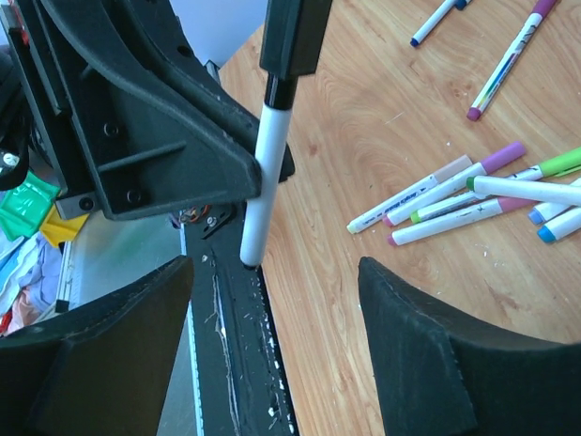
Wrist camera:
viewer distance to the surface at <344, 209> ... 14.9 inches.
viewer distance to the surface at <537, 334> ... 9.3 inches.
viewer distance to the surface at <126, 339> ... 3.4 inches.
